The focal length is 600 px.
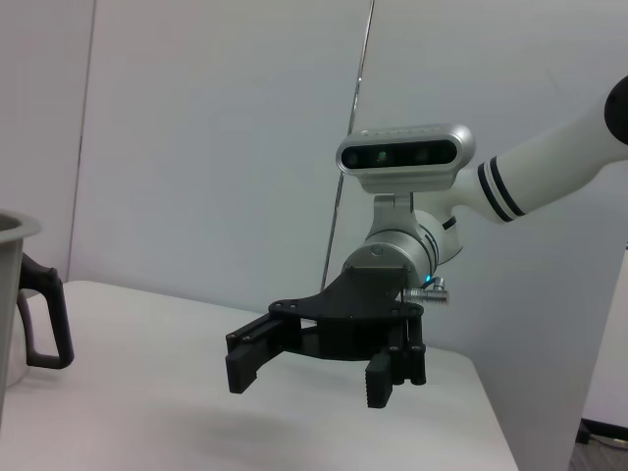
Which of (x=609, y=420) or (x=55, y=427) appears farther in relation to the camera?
(x=609, y=420)

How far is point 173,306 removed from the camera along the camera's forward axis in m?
0.835

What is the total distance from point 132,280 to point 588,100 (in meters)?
0.689

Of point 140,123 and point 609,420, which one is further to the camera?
point 609,420

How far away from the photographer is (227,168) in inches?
34.19

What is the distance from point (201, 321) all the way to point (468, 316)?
371mm

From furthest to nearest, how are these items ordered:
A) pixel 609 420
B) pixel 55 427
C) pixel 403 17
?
pixel 609 420
pixel 403 17
pixel 55 427

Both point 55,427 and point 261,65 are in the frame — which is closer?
point 55,427

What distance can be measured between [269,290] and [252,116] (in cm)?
25.5

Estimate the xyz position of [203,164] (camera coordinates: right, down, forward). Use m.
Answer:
(-0.152, -0.110, 0.872)

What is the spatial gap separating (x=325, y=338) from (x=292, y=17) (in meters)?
0.579

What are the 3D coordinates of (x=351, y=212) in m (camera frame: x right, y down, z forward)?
(0.063, -0.039, 0.854)

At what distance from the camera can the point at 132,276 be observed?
90.3cm

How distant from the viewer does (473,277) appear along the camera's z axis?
0.838m

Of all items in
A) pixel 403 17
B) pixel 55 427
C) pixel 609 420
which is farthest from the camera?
pixel 609 420

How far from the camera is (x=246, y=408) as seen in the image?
568mm

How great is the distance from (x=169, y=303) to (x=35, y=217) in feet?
0.697

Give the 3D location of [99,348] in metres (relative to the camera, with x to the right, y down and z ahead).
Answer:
(-0.225, 0.119, 0.651)

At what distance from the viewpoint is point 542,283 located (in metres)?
0.827

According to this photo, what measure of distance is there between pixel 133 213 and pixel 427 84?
1.516 ft

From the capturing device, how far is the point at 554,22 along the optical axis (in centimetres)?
79.8

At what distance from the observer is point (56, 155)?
83.2 centimetres

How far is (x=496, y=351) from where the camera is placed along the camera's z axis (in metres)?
0.845
